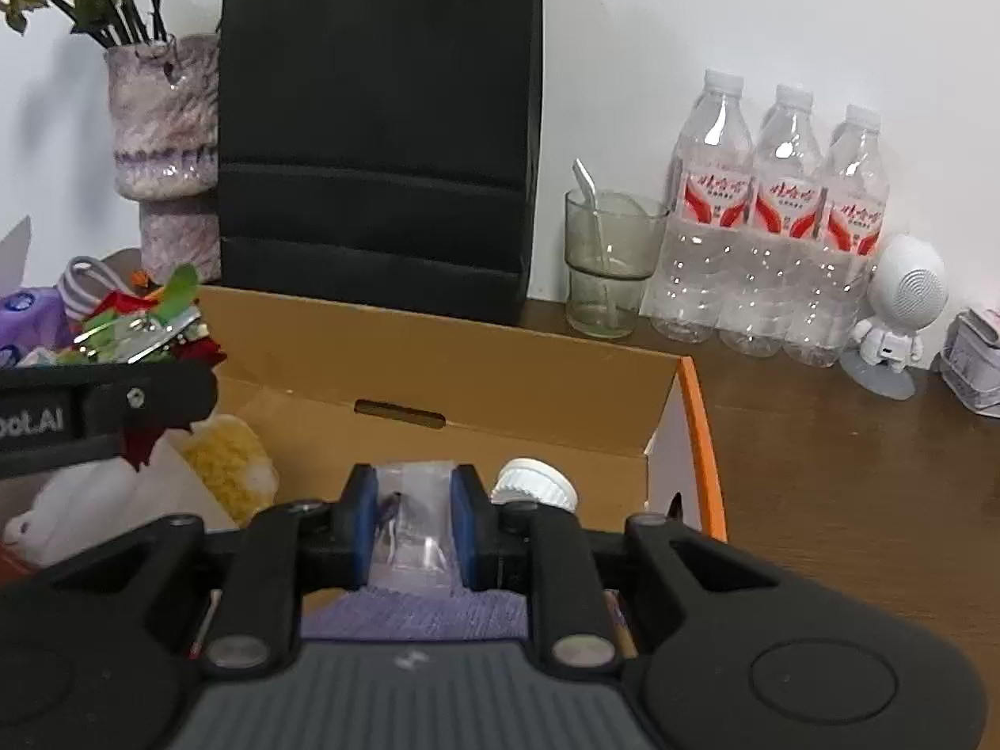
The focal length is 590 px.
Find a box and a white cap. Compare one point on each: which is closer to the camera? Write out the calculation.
Box: at (333, 384), depth ≈ 37.8 cm
White cap: at (527, 477), depth ≈ 26.5 cm
Comparison: 26.5 < 37.8
Closer: white cap
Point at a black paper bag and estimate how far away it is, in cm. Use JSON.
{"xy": [382, 66], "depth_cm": 39.1}
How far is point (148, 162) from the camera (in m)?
0.475
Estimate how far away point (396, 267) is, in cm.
45.2
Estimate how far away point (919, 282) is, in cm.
34.8
